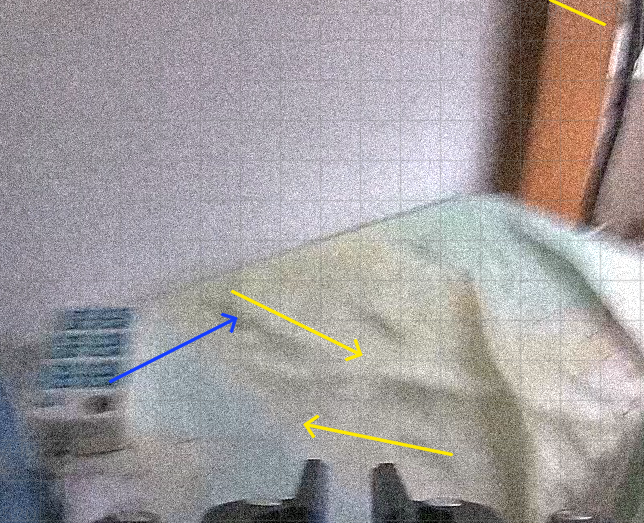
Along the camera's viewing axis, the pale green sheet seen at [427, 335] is 575 mm out.
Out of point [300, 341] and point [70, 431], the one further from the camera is point [300, 341].
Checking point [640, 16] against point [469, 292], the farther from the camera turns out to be point [640, 16].
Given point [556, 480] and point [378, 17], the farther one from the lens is point [378, 17].
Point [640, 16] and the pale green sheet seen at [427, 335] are 865 mm apart.
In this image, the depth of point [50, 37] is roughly 457 mm.
